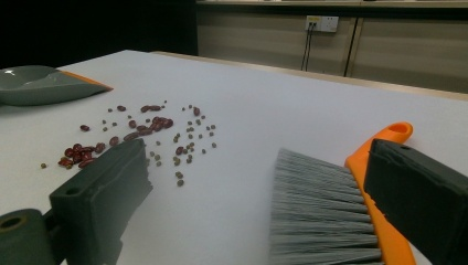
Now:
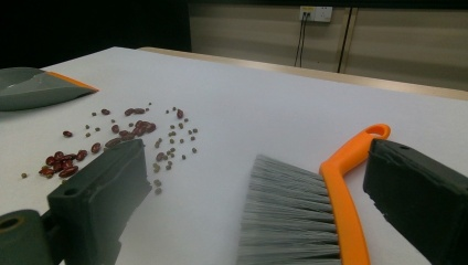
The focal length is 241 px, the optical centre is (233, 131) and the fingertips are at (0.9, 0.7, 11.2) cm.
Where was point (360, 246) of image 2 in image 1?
[398, 236]
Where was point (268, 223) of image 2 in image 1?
[299, 213]
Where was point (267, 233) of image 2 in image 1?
[299, 222]
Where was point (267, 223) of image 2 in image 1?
[298, 213]
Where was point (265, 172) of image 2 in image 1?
[290, 165]
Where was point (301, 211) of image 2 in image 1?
[333, 202]
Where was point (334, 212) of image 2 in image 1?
[367, 203]
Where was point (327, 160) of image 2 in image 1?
[353, 154]
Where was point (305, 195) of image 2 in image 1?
[334, 187]
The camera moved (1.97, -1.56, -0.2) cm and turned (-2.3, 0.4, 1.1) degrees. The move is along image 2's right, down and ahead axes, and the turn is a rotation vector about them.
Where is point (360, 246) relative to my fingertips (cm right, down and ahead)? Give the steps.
Match in image 1: (398, 236)
Lens distortion: small
Corrected for the turn = (398, 236) rotated by (2.3, -0.4, -1.1) degrees = (395, 221)
Disparity in x = 395 - 360 = 35 px
Pixels from centre = 395 - 233 = 162 px
Depth = (focal length * move right - pixels from centre * move ahead) / disparity = (241 * 1.97 - 162 * (-0.2)) / 35 = (474.77 - (-32.4)) / 35 = 507.17 / 35 = 14.5 cm
Right of the camera = (x - centre x) * depth / focal length = (360 - 233) * 14.5 / 241 = 7.6 cm
Down from the camera = (y - centre y) * depth / focal length = (246 - 131) * 14.5 / 241 = 6.9 cm
Offset = (right, down, depth) - fingertips = (7.6, 6.9, 14.5) - (0.9, 0.7, 11.2) = (6.7, 6.2, 3.3) cm
Would closing now pinch that exact spot? no
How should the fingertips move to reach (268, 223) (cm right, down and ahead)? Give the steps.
Match in image 1: (299, 213)
Lens distortion: small
Corrected for the turn = (299, 213) rotated by (2.3, -0.4, -1.1) degrees = (298, 201)
Disparity in x = 298 - 268 = 30 px
Pixels from centre = 298 - 233 = 65 px
Depth = (focal length * move right - pixels from centre * move ahead) / disparity = (241 * 1.97 - 65 * (-0.2)) / 30 = (474.77 - (-13)) / 30 = 487.77 / 30 = 16.3 cm
Right of the camera = (x - centre x) * depth / focal length = (268 - 233) * 16.3 / 241 = 2.4 cm
Down from the camera = (y - centre y) * depth / focal length = (223 - 131) * 16.3 / 241 = 6.2 cm
Offset = (right, down, depth) - fingertips = (2.4, 6.2, 16.3) - (0.9, 0.7, 11.2) = (1.5, 5.5, 5.1) cm
Would closing now pinch that exact spot? no
